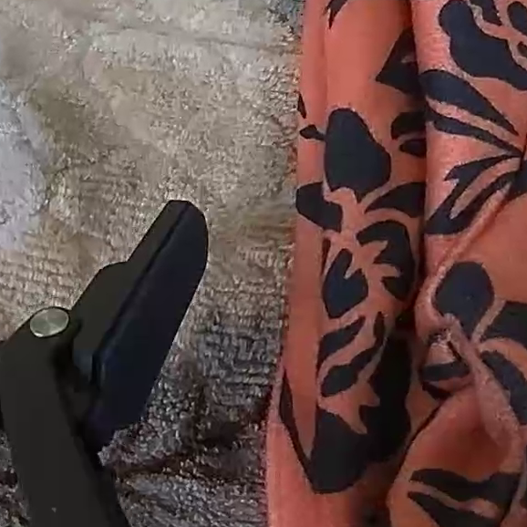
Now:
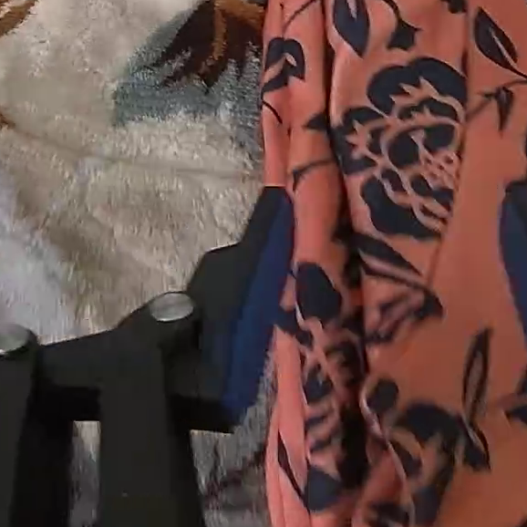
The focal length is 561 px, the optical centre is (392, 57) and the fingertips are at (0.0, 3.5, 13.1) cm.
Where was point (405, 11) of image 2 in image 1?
out of view
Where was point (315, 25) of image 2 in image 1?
out of view
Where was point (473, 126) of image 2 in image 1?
out of view
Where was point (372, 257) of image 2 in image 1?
[447, 105]
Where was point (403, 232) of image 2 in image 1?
[494, 74]
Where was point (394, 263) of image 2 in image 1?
[479, 115]
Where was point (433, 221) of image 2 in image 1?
out of view
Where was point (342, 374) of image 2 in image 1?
[381, 270]
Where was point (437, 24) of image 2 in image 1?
out of view
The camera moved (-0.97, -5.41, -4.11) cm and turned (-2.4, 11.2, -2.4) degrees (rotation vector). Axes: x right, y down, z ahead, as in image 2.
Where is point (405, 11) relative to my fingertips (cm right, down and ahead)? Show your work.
Match in image 1: out of view, so can't triangulate
Depth: about 19.9 cm
Right of the camera = (x - centre x) * depth / focal length = (405 - 392) * 19.9 / 561 = 0.5 cm
Down from the camera = (y - centre y) * depth / focal length = (11 - 57) * 19.9 / 561 = -1.6 cm
From the fingertips = (right, down, depth) - fingertips = (0.5, -1.6, 19.9) - (0.0, 3.5, 13.1) = (0.5, -5.1, 6.8) cm
Is that point where the fingertips would close? no
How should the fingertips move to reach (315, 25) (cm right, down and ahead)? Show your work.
Match in image 1: out of view, so can't triangulate
Depth: about 19.5 cm
Right of the camera = (x - centre x) * depth / focal length = (315 - 392) * 19.5 / 561 = -2.7 cm
Down from the camera = (y - centre y) * depth / focal length = (25 - 57) * 19.5 / 561 = -1.1 cm
From the fingertips = (right, down, depth) - fingertips = (-2.7, -1.1, 19.5) - (0.0, 3.5, 13.1) = (-2.7, -4.6, 6.4) cm
Is that point where the fingertips would close? no
